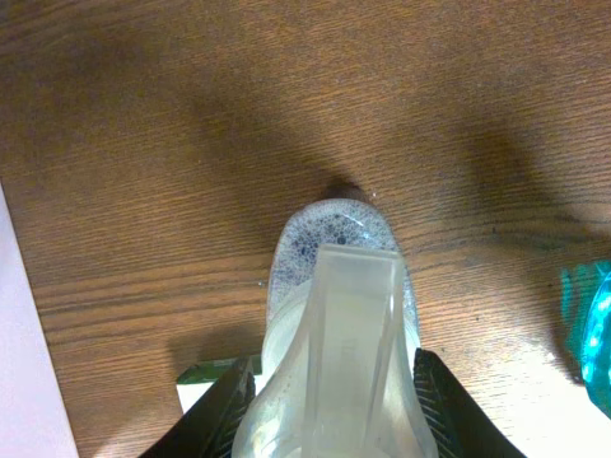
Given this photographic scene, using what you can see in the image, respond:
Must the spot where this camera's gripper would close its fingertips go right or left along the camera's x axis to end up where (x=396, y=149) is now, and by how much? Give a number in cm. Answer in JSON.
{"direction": "right", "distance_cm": 4.6}

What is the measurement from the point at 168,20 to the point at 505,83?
18.1 cm

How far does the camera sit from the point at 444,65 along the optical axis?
210 millimetres

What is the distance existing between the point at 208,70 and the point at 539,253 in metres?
0.203

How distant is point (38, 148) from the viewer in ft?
0.792

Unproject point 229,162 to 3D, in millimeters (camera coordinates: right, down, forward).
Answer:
(-42, -37, 229)

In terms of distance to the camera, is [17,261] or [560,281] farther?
[17,261]

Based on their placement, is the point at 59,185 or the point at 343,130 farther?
the point at 59,185

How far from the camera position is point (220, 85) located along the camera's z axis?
22.5 cm

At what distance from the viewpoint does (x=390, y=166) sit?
0.219m

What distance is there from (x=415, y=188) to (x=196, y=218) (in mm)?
122

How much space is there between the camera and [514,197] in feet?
0.702

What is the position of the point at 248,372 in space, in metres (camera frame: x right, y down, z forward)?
(-0.011, 0.029, 0.084)

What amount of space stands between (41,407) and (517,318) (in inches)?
10.55

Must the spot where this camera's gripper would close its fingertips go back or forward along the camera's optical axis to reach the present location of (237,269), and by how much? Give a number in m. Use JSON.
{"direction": "forward", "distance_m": 0.142}

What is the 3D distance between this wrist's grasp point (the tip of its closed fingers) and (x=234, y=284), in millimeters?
149

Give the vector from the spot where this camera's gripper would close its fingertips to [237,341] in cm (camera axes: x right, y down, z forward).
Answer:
(-4.2, 3.1, 14.7)

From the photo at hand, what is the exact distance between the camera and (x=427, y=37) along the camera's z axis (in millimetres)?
209

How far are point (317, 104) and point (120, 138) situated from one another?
11.3 cm

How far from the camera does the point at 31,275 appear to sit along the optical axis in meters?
0.251

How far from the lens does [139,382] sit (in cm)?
25.3

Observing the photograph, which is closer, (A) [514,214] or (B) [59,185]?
(A) [514,214]

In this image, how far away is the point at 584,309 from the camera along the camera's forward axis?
217mm

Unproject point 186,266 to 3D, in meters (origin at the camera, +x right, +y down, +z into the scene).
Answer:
(-0.068, 0.022, 0.240)

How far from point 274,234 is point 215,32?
0.113m
